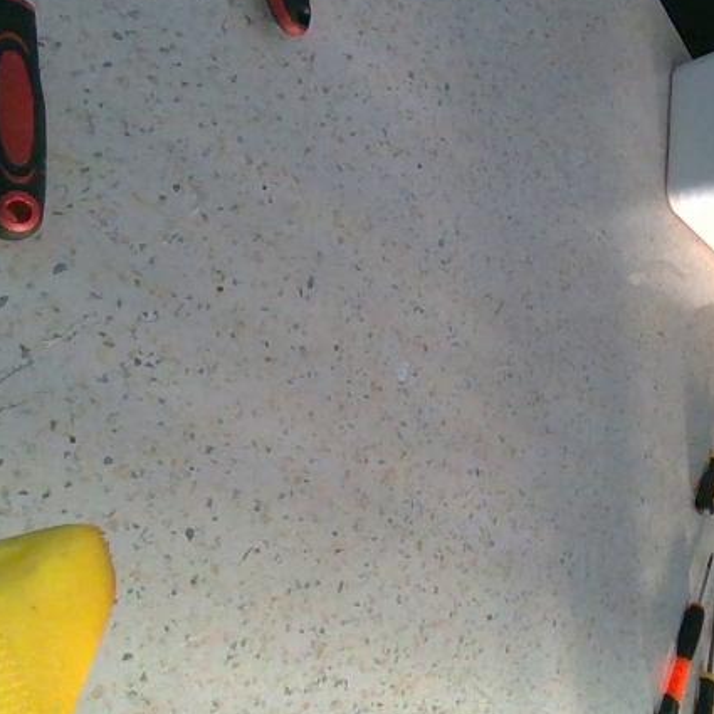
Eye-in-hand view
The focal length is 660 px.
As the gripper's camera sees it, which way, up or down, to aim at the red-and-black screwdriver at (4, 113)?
up
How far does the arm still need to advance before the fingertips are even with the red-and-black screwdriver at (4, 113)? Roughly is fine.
11 centimeters
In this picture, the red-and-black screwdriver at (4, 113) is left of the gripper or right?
left
